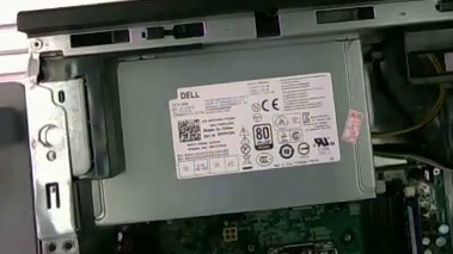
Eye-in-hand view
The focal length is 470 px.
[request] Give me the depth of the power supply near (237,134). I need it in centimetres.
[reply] 22.4
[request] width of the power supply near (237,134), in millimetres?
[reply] 78
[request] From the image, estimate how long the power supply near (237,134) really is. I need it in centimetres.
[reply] 11.6
